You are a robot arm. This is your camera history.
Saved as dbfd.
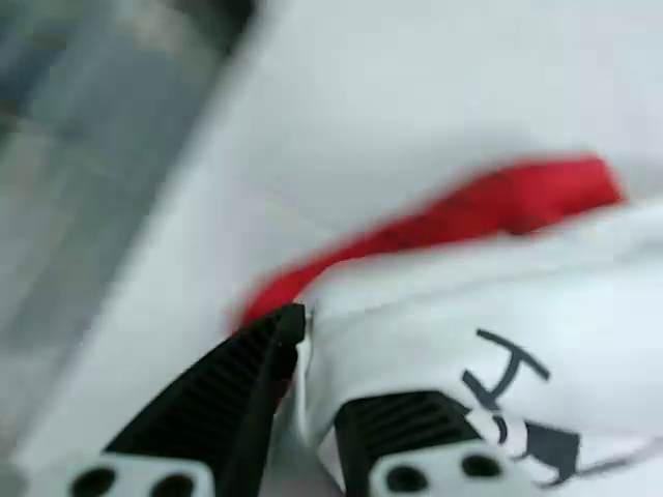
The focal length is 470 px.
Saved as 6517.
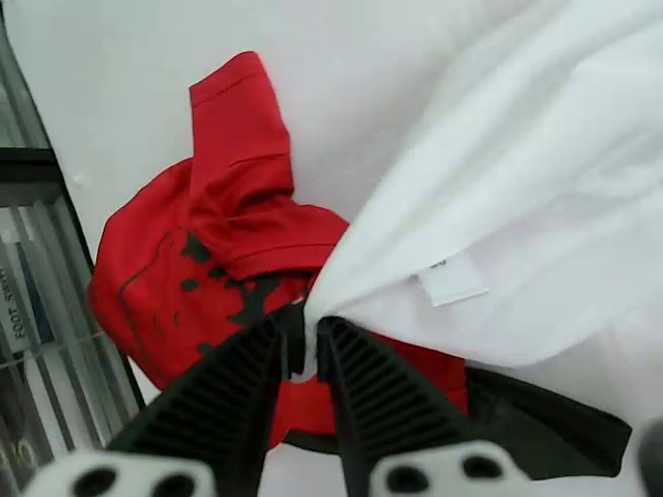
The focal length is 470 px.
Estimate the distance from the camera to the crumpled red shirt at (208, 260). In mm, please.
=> about 312 millimetres
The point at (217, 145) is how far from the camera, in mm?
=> about 329 millimetres
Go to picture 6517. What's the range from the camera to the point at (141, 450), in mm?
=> about 78 millimetres
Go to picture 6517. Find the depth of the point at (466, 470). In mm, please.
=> about 75 millimetres
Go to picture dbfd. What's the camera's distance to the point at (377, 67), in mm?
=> about 334 millimetres
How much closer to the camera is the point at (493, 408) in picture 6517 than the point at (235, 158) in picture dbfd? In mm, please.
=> 76 millimetres
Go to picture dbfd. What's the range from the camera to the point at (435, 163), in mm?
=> about 308 millimetres
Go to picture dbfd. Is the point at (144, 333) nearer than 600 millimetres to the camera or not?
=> yep
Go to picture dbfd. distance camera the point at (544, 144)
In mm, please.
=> about 293 millimetres
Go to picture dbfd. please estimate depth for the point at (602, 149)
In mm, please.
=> about 282 millimetres
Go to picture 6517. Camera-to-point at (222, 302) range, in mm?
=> about 304 millimetres
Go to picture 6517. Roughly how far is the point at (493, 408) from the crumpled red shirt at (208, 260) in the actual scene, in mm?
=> about 200 millimetres
